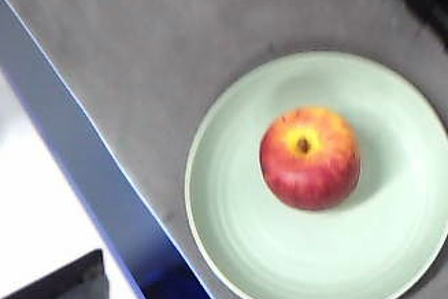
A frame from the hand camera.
the green plate seen at 332,265 forward separation from the fingertips along the approach axis	27.7 cm.
measured fingertip distance to the apple seen at 311,162	27.7 cm.
the green plate seen at 332,265 left-right relation to gripper	Right.
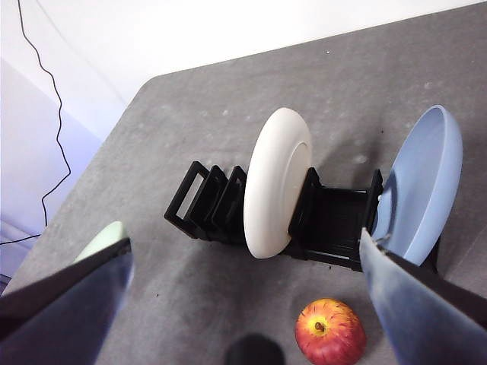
the apple seen at 329,331 forward separation from the fingertips along the approach axis	16.6 cm.
the apple seen at 329,331 left-right relation to gripper	Right.
